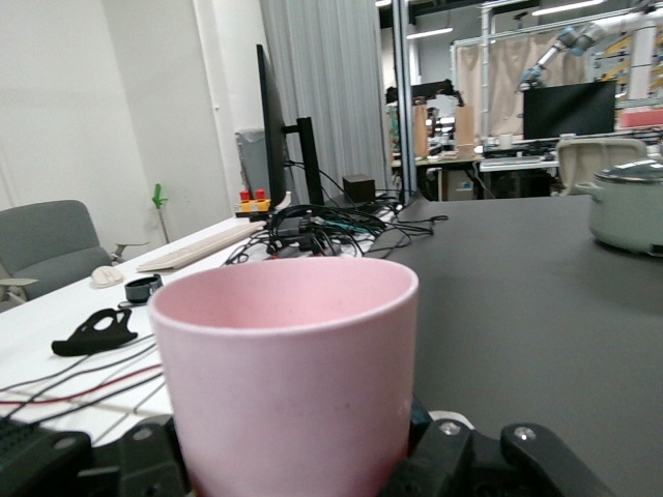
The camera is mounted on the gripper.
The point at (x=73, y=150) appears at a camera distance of 213.2 centimetres.
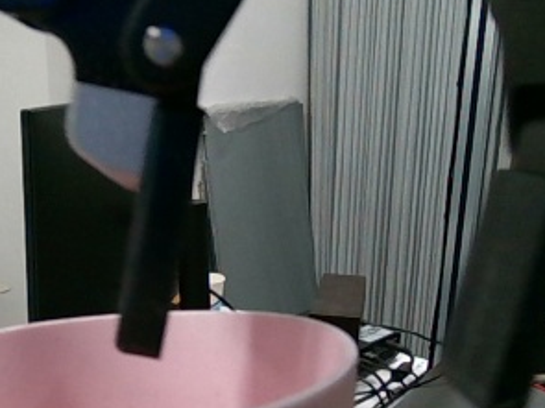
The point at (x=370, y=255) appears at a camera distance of 260.7 centimetres.
